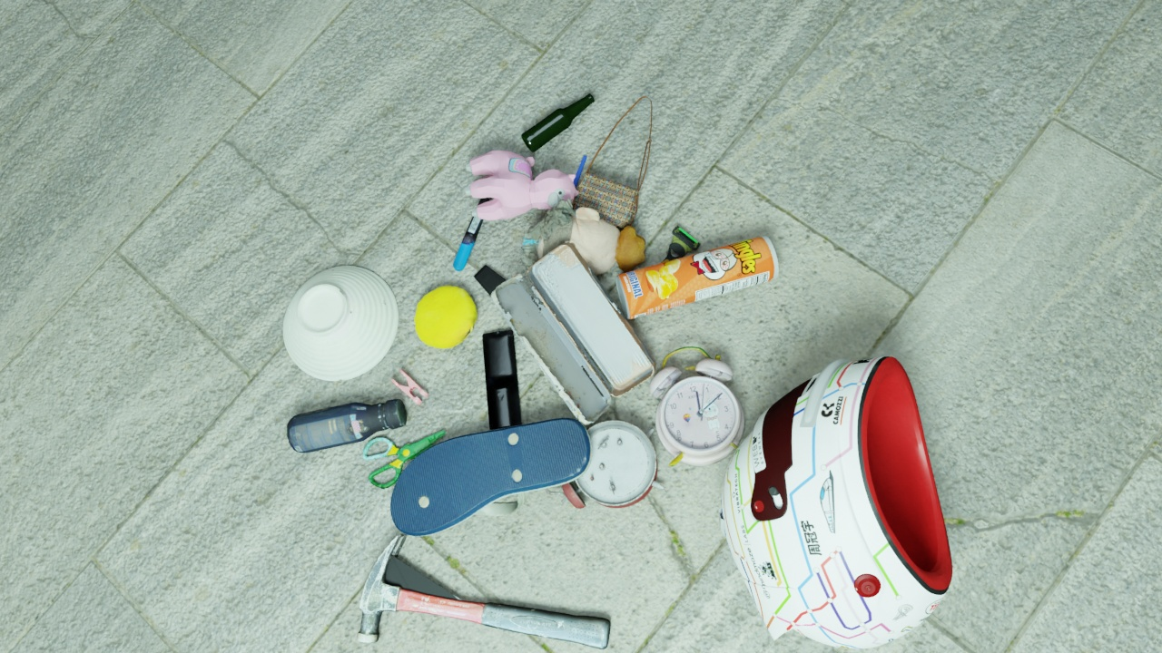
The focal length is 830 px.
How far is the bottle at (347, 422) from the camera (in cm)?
115.3
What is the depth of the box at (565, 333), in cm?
109.0
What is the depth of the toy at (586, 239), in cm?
116.1
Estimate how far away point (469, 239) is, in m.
1.224
